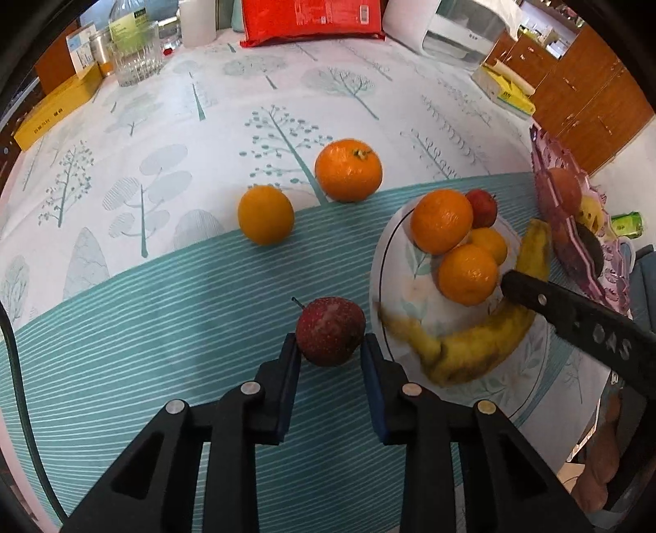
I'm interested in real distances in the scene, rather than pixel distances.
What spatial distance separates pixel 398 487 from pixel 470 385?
8.6 centimetres

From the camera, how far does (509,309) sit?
5.14 inches

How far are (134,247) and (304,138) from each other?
15.7 cm

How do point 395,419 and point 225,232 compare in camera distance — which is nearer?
point 395,419

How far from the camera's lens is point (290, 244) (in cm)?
15.5

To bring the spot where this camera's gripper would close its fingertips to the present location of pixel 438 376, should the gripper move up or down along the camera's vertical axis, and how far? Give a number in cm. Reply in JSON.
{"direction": "down", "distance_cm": 2.6}

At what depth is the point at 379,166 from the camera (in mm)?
148

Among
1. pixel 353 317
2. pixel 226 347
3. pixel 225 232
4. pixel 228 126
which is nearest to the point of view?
pixel 353 317

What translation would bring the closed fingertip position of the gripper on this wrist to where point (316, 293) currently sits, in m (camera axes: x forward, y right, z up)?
(0.018, -0.006, 0.026)

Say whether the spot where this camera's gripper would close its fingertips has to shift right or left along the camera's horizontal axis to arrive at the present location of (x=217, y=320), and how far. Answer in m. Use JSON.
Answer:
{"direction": "left", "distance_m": 0.061}

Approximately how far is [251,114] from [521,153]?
0.397m

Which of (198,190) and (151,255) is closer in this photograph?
(151,255)

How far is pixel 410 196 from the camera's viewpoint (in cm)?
18.7

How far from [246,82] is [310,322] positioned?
0.894 ft

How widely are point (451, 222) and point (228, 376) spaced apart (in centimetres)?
15.7

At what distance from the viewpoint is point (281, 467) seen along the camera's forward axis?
4.39 inches

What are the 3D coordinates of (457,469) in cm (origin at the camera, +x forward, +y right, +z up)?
(12.1, 9.2, -13.4)

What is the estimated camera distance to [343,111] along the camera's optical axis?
21.1 centimetres

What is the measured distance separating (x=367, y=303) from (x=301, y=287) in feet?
0.134

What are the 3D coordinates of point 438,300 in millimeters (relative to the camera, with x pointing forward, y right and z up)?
(162, 77, -15)

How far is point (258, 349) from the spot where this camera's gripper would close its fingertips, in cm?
3.8

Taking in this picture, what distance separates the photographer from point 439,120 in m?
0.245

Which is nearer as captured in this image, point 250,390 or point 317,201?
point 250,390

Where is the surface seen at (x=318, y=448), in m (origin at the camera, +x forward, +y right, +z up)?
(0.119, -0.004, -0.096)

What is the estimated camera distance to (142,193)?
0.147 m

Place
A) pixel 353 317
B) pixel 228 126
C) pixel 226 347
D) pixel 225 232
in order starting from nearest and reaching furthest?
pixel 353 317
pixel 226 347
pixel 225 232
pixel 228 126

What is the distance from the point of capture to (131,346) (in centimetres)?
11.6
